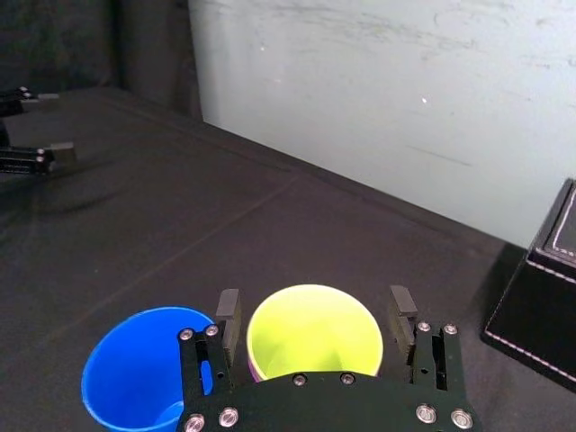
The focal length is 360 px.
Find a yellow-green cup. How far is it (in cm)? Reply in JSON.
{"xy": [314, 332], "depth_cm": 20.2}
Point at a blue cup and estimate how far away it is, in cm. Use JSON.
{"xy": [138, 364], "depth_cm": 19.3}
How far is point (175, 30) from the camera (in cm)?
79.6
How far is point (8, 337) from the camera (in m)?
0.266
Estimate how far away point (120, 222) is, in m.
0.383
